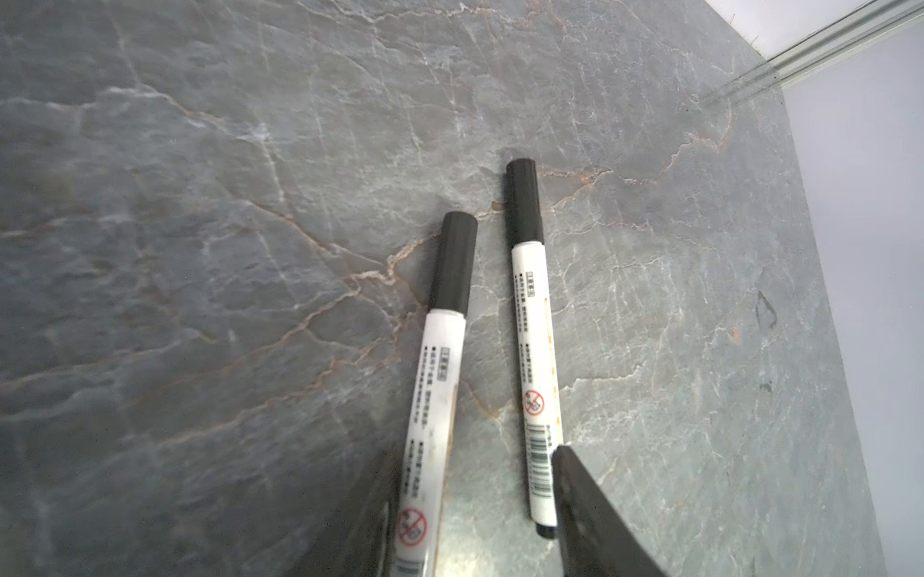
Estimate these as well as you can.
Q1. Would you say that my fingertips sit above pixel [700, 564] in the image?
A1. Yes

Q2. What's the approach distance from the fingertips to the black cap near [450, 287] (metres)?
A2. 0.037 m

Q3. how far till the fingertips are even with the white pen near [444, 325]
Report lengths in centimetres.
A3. 2.8 cm

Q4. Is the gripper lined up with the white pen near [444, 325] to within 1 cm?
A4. No

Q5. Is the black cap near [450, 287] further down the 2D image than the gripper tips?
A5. No

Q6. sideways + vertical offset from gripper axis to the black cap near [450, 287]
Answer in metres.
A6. Left by 0.005 m, up by 0.037 m

